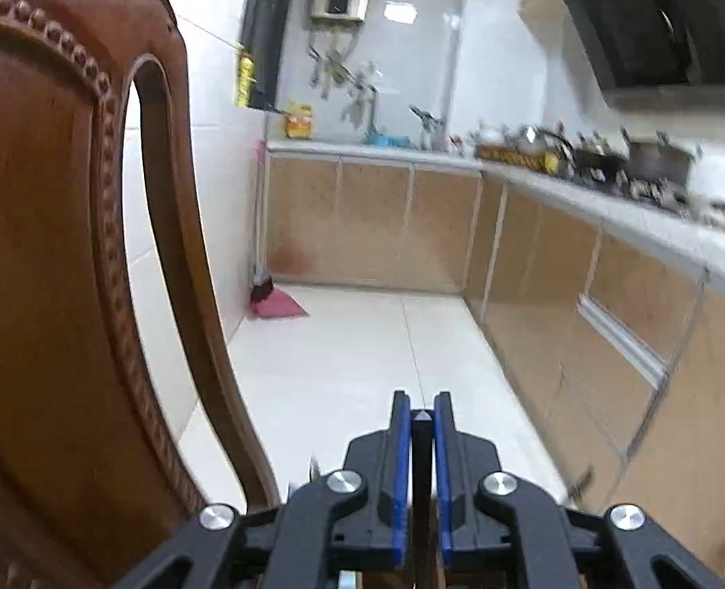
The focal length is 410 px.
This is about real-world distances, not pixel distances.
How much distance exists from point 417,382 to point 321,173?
1.181 m

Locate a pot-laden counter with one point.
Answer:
[654, 202]

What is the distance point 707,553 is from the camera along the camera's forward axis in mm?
425

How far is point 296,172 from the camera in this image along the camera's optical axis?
6.800 ft

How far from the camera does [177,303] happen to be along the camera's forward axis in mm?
304

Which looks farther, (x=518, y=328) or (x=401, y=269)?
(x=401, y=269)

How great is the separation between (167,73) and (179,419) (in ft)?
3.643

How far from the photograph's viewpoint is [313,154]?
2036 mm

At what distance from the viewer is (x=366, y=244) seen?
87.20 inches

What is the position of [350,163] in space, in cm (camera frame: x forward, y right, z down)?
(204.7, -7.5, -67.3)

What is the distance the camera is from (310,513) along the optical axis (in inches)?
2.76

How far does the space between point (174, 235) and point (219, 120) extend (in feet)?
3.837

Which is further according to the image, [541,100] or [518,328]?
[541,100]

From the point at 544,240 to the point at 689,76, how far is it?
2.724 ft

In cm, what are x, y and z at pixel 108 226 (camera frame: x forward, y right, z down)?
(20.1, -14.7, -3.8)

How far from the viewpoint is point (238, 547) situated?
65mm

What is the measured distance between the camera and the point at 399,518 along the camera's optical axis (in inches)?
2.84

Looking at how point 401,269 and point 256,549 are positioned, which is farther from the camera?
point 401,269
